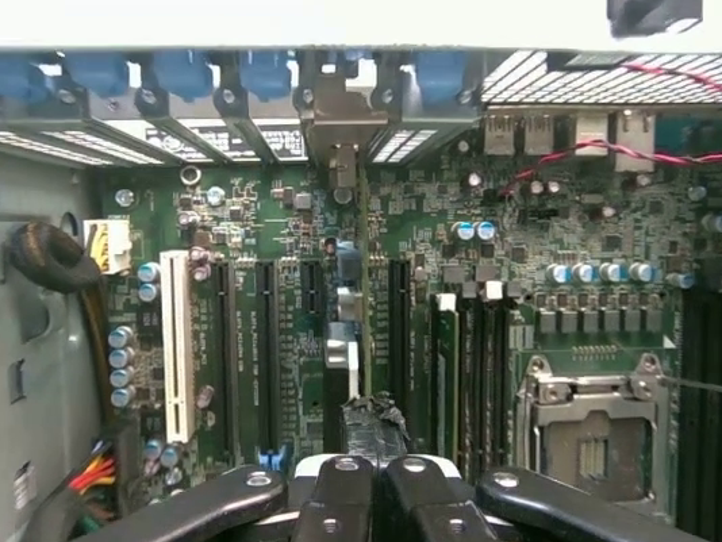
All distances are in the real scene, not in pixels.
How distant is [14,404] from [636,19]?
216 millimetres

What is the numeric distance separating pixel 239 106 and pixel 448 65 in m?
0.053

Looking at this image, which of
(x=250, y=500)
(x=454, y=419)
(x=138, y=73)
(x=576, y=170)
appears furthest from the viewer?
(x=576, y=170)

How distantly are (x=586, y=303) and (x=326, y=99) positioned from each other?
180 mm

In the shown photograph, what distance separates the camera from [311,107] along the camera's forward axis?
13.6 cm

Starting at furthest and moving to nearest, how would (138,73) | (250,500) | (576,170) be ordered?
(576,170)
(138,73)
(250,500)

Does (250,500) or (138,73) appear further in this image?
(138,73)

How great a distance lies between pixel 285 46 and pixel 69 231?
0.576ft

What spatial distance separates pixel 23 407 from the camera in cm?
18.9

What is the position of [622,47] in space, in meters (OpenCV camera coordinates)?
(0.050, -0.042, 0.101)

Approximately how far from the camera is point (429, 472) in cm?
11.2

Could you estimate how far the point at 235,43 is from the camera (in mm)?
94

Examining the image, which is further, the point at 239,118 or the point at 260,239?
the point at 260,239

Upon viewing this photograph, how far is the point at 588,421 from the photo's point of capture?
26.2cm

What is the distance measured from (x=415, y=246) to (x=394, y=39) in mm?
160

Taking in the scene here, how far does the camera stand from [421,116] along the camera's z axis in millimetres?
139

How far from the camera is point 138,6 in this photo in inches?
3.62

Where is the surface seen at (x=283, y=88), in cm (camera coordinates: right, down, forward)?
(-1.9, -4.5, 12.9)

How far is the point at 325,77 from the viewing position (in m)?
0.135

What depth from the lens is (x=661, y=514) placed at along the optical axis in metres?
0.269

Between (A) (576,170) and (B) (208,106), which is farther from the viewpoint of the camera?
(A) (576,170)

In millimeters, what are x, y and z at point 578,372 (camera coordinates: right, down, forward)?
(105, 49, 261)

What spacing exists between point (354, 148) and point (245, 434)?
15.2 cm
